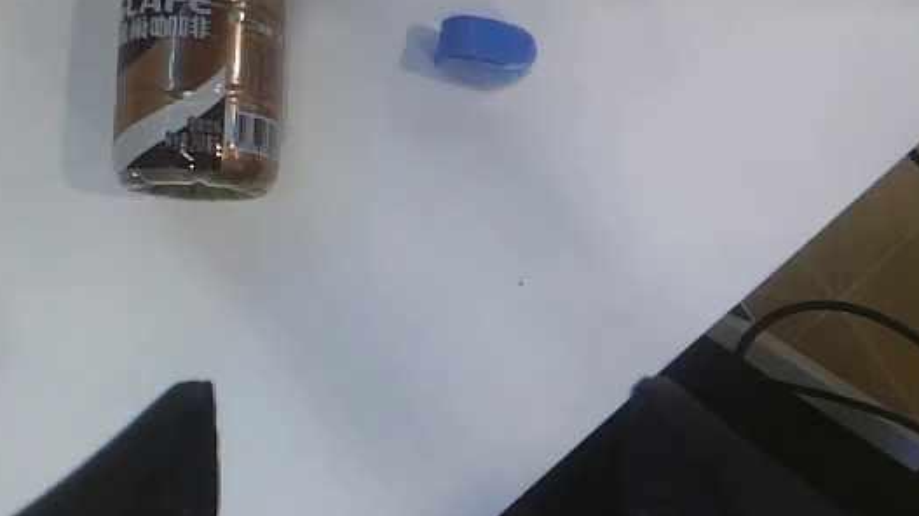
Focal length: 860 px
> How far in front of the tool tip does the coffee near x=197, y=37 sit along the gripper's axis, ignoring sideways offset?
Around 19.2 cm
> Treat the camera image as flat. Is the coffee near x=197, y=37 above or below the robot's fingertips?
Above
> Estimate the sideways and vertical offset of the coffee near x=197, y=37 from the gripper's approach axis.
Left: 7.4 cm / up: 2.5 cm
